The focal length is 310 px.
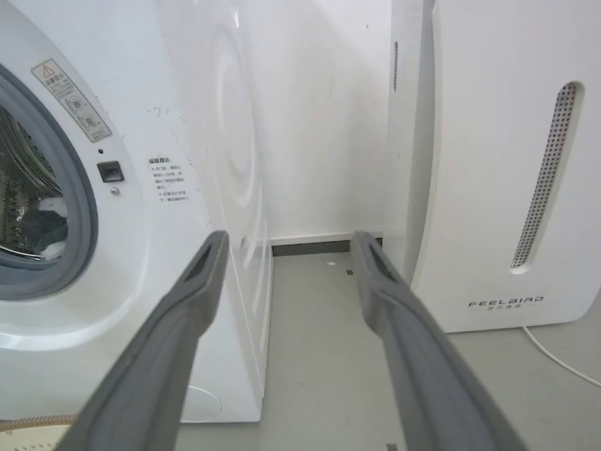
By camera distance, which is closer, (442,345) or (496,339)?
(442,345)

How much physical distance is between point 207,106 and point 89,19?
13.6 centimetres

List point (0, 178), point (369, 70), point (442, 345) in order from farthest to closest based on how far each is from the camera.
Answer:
point (369, 70), point (0, 178), point (442, 345)

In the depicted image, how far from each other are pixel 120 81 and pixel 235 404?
484mm

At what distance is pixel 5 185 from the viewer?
0.50 metres

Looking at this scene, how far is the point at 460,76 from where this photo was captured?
0.41 m

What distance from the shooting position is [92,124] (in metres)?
0.29

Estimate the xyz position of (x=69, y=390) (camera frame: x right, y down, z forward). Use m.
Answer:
(-0.376, 0.269, 0.474)

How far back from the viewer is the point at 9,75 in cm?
26.5

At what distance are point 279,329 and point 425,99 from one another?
1.855ft

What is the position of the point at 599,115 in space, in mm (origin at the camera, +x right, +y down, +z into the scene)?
(415, -153, 430)

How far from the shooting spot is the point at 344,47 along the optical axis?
713 mm

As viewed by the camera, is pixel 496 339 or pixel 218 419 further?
pixel 496 339

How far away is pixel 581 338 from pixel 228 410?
2.355 feet

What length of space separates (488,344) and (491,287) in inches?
5.78

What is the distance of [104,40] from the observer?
9.39 inches

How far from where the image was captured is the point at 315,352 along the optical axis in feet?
2.22

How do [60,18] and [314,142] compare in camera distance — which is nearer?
[60,18]

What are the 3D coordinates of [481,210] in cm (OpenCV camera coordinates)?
(28.8, -2.4, 50.3)

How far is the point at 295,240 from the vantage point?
97.0 cm

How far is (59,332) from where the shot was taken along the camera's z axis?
429 mm

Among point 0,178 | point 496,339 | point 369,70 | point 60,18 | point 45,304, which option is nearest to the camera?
point 60,18

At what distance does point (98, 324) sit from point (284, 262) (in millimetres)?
608
